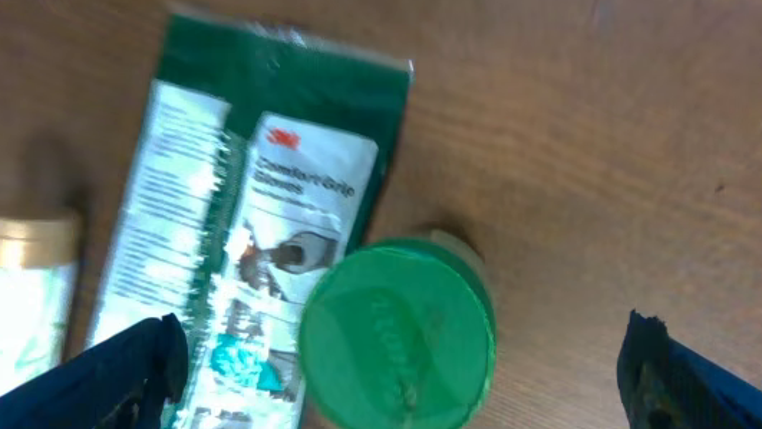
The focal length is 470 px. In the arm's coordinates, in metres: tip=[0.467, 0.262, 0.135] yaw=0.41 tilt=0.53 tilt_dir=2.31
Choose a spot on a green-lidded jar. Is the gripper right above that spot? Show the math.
Green-lidded jar: at (398, 323)
Where the gripper would land: (421, 298)
Offset right in the picture ≈ -0.007 m
Offset up in the picture ≈ -0.009 m
Picture right, in the arm's axes = (cos(yaw), sin(yaw)) = (cos(0.41), sin(0.41)) = (0.917, 0.399)
Picture up, in the arm's axes = (-sin(yaw), cos(yaw)) = (-0.399, 0.917)
Move = offset right · picture right + offset up · picture up = -0.007 · (0.917, 0.399) + (-0.009) · (-0.399, 0.917) = (-0.003, -0.011) m
Target = tip + move = (0.467, 0.262) + (-0.003, -0.011) = (0.464, 0.251) m
Distance to move = √((-0.003)² + (-0.011)²) = 0.011 m
Lined up (within 0.02 m)? 0.011 < 0.02, so yes
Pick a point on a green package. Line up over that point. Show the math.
Green package: at (276, 102)
Where the gripper would land: (421, 298)
Offset right in the picture ≈ -0.086 m
Offset up in the picture ≈ 0.083 m
Picture right, in the arm's axes = (cos(yaw), sin(yaw)) = (cos(0.41), sin(0.41)) = (0.917, 0.399)
Picture up, in the arm's axes = (-sin(yaw), cos(yaw)) = (-0.399, 0.917)
Move = offset right · picture right + offset up · picture up = -0.086 · (0.917, 0.399) + 0.083 · (-0.399, 0.917) = (-0.112, 0.042) m
Target = tip + move = (0.467, 0.262) + (-0.112, 0.042) = (0.355, 0.304) m
Distance to move = √((-0.112)² + 0.042²) = 0.120 m
Lined up already (within 0.02 m)? 0.120 ≥ 0.02, so no
